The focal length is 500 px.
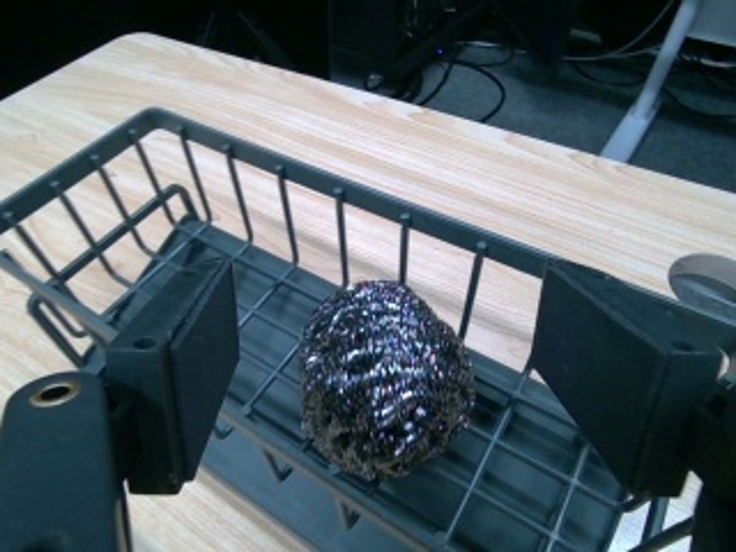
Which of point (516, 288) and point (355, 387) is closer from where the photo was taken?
point (355, 387)

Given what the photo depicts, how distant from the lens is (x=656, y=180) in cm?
32.8

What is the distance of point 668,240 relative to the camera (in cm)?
29.4

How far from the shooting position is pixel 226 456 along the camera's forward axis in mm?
201

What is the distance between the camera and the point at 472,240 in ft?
0.53

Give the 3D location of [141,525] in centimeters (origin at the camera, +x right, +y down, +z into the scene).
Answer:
(-9.2, 10.2, 19.8)

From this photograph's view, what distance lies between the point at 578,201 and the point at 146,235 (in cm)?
27.1

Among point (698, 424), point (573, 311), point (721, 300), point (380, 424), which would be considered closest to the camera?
point (698, 424)

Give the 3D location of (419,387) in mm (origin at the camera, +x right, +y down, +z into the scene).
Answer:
(14, 30, 135)

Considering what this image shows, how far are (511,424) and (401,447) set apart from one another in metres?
0.07

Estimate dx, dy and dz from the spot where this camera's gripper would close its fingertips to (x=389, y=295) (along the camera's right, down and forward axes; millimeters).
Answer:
(3, -1, 38)

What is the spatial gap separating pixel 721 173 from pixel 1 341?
1.58m

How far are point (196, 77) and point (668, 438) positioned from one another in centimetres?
45.6

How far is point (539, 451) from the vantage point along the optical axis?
179 millimetres

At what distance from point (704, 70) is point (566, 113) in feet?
1.74

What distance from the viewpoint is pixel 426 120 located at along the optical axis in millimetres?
379

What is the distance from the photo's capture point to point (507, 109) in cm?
152.8

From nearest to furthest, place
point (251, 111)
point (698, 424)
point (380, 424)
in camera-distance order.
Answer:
1. point (698, 424)
2. point (380, 424)
3. point (251, 111)

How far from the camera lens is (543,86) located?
1.60m

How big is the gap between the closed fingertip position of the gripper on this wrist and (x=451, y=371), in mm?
42

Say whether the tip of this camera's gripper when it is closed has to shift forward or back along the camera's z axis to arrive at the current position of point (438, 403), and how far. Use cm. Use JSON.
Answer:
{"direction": "forward", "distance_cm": 2.5}

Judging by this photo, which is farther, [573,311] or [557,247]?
[557,247]

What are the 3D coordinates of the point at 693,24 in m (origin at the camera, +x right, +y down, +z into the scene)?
(0.779, -0.604, 1.224)

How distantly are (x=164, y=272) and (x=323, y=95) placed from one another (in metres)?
0.23

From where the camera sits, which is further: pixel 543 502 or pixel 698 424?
pixel 543 502

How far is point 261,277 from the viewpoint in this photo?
24.3cm

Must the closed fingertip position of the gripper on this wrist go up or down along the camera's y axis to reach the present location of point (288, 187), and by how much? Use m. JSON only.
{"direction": "up", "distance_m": 0.066}
